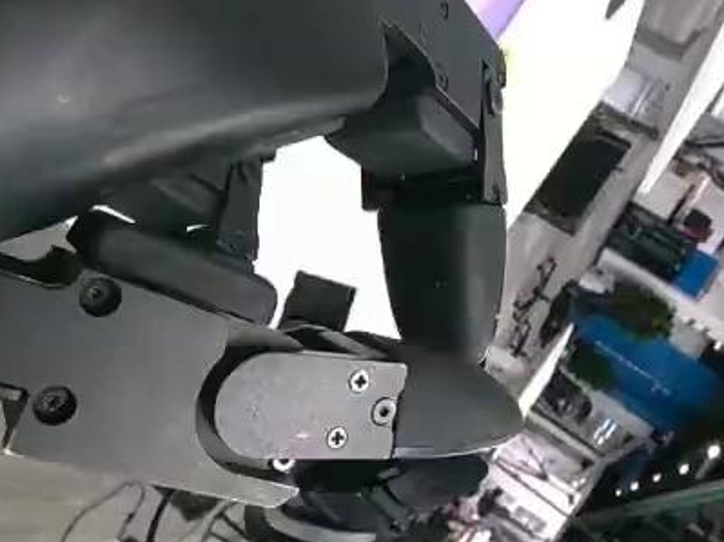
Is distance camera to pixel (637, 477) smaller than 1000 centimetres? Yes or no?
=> yes
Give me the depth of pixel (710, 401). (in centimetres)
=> Close to 531.0 centimetres.
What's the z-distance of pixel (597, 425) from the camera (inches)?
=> Estimated at 221.3 inches.
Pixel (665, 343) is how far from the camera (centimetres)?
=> It's 536.7 centimetres away.
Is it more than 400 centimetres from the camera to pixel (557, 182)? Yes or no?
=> no
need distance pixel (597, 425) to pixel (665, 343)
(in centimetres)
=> I get 85.0 centimetres.
